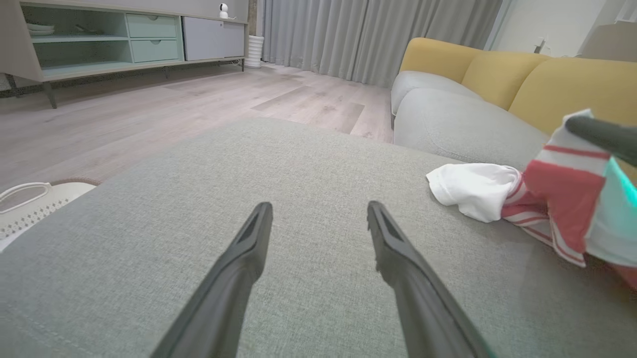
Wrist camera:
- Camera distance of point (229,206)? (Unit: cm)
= 24.5
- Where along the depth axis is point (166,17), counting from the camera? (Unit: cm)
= 165.2
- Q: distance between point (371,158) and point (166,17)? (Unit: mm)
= 2081
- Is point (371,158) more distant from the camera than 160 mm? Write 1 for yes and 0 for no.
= 1
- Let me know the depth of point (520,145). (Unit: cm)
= 66.7
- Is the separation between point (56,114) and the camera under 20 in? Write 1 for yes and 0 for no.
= 0
